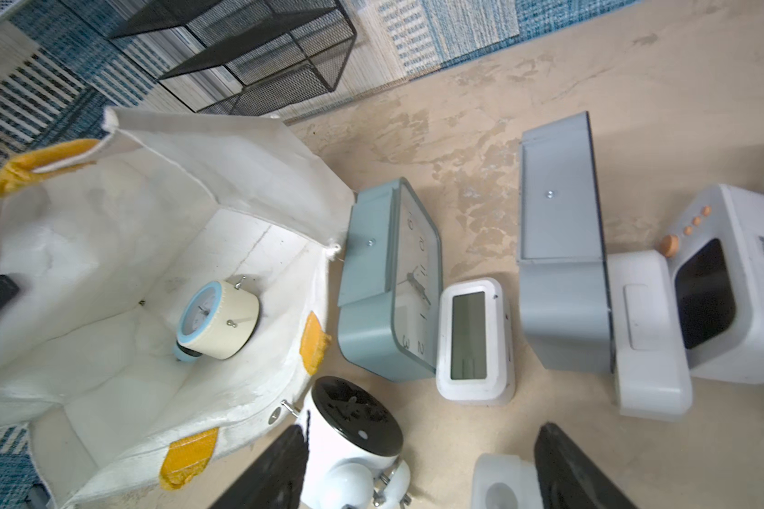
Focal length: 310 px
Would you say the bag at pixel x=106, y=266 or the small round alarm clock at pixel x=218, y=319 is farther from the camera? The small round alarm clock
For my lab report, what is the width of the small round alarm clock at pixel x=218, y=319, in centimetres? 9.2 centimetres
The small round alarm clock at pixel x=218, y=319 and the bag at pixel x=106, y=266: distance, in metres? 0.107 metres
